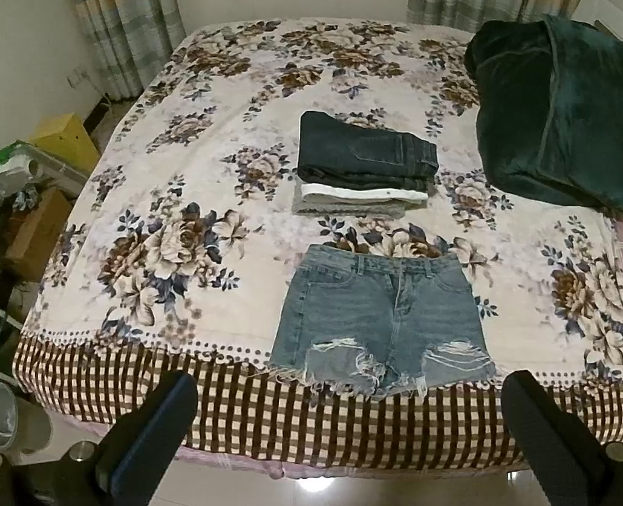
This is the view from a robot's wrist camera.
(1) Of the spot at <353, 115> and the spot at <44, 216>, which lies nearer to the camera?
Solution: the spot at <353, 115>
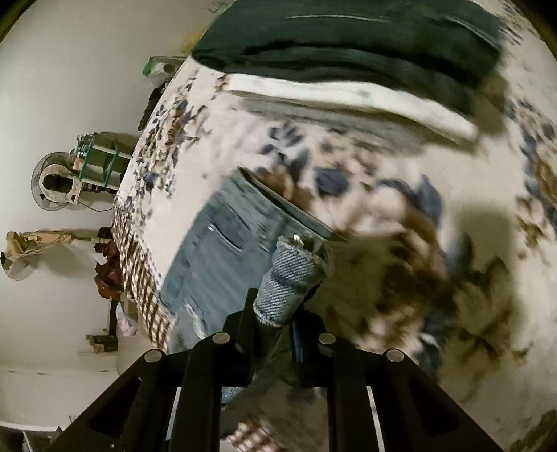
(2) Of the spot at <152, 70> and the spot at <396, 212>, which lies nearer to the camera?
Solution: the spot at <396, 212>
